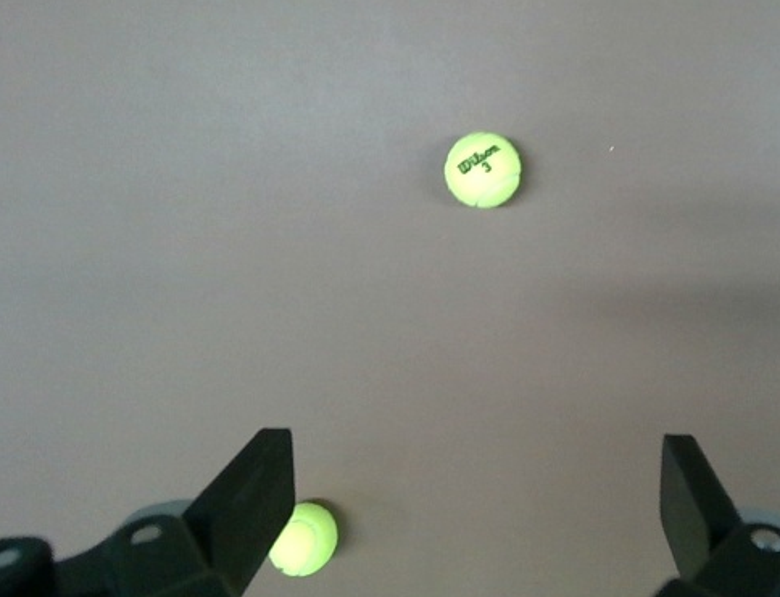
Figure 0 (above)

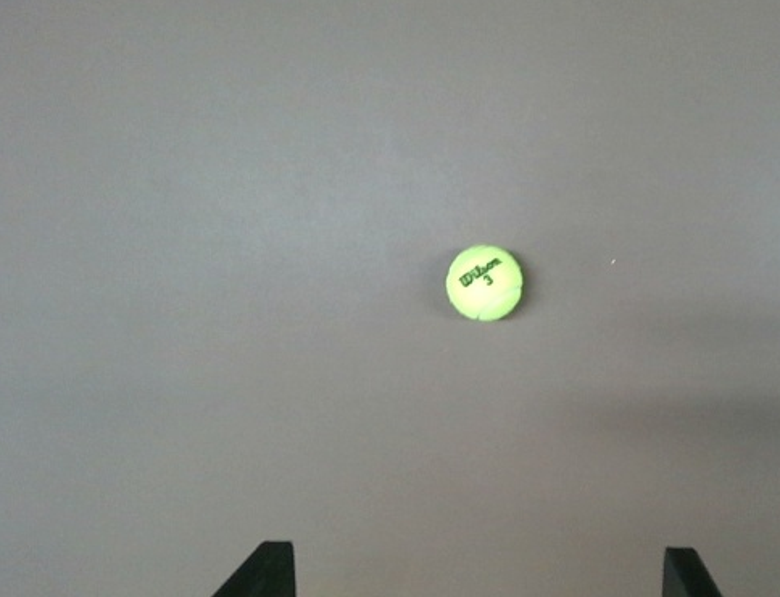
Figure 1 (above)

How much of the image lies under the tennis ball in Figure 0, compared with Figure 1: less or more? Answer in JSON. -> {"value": "more"}
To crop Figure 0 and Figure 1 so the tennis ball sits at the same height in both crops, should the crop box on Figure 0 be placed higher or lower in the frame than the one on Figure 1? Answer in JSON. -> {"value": "higher"}
